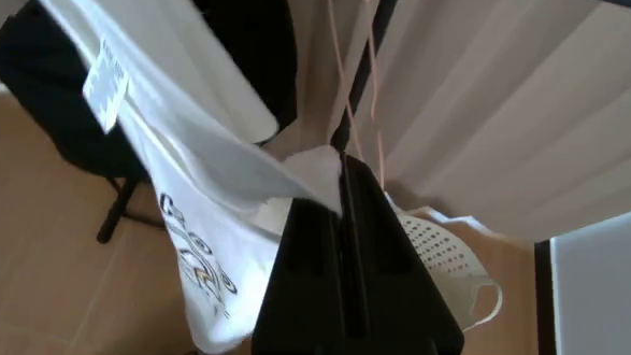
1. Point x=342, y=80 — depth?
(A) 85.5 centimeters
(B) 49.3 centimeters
A
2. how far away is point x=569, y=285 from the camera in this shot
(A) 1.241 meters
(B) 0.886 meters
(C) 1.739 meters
A
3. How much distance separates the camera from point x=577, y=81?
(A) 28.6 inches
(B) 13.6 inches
A
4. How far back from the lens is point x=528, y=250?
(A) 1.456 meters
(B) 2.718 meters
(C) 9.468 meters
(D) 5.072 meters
A
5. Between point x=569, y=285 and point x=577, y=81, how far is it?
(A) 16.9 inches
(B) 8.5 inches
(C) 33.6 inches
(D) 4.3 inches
C
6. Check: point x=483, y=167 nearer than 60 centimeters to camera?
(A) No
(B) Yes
A
